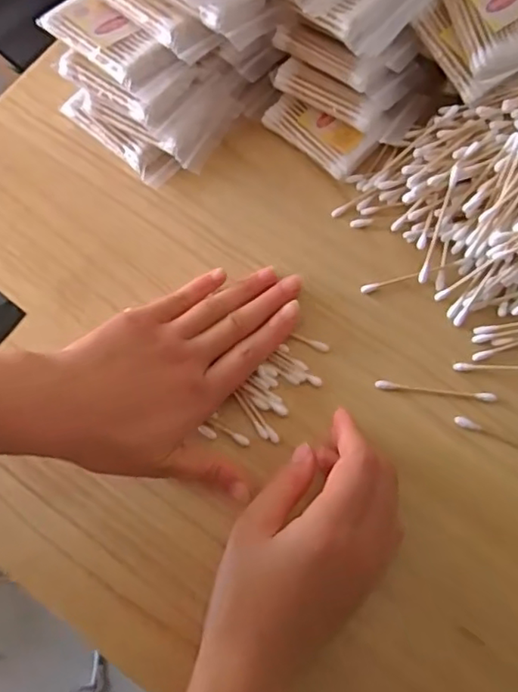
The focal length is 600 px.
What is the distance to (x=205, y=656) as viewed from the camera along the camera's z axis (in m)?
0.283

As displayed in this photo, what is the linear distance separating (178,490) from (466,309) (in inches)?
8.25

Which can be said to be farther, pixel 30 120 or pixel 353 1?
pixel 30 120

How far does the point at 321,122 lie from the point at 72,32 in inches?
6.60

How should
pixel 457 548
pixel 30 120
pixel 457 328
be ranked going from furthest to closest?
pixel 30 120
pixel 457 328
pixel 457 548

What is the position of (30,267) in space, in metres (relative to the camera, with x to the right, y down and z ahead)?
(-0.152, -0.052, 0.399)

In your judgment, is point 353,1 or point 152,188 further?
point 152,188

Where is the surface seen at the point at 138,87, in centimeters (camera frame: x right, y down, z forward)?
(-7.4, -15.8, 37.0)

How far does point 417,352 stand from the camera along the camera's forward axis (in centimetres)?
37.8

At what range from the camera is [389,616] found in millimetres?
333

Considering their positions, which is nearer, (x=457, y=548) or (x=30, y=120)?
(x=457, y=548)

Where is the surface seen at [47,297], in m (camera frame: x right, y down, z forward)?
(-0.138, -0.032, 0.391)

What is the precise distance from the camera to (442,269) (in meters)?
0.389

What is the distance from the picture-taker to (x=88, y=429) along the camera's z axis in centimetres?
30.1

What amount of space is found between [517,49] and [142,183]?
24.8cm

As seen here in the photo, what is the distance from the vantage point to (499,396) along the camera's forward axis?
367 mm

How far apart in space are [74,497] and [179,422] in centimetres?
8.1

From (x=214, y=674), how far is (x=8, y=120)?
15.07 inches

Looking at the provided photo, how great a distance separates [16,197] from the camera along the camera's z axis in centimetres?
41.6

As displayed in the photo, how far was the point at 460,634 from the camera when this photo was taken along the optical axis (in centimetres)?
33.2

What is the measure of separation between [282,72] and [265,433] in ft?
0.773

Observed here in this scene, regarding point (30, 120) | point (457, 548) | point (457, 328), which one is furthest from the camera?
point (30, 120)

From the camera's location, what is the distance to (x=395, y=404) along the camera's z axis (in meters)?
0.365
